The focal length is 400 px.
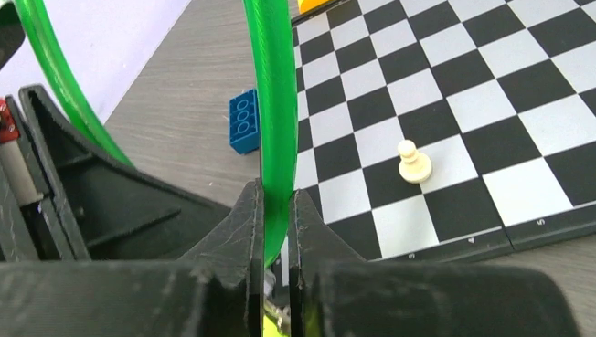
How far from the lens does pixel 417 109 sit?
0.30m

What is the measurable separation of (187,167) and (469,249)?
0.962ft

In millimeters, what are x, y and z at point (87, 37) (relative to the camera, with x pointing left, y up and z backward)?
(334, 207, -605)

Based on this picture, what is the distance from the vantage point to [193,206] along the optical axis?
206 millimetres

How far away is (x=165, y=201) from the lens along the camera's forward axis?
0.20 metres

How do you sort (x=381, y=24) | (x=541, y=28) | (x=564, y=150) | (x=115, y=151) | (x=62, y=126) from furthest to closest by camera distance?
1. (x=381, y=24)
2. (x=541, y=28)
3. (x=564, y=150)
4. (x=115, y=151)
5. (x=62, y=126)

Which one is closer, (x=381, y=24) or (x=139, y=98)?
(x=381, y=24)

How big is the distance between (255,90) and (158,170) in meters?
0.15

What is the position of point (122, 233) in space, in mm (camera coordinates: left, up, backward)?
(81, -30, -181)

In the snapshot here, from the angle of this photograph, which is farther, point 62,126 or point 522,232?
point 522,232

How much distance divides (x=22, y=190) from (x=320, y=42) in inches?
11.96

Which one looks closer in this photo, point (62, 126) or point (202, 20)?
point (62, 126)

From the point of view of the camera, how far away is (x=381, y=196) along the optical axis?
273 millimetres

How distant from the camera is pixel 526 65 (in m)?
0.28

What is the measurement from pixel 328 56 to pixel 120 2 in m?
0.45

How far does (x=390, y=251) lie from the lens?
25.1 cm

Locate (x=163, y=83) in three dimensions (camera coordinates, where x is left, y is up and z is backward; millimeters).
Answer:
(191, 120, -548)

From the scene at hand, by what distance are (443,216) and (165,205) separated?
0.537 feet

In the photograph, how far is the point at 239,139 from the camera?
371mm

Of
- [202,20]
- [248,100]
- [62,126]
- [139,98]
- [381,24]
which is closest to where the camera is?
[62,126]

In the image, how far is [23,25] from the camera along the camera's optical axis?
0.18m

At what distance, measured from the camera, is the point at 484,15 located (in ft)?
1.04

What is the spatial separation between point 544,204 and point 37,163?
258 millimetres
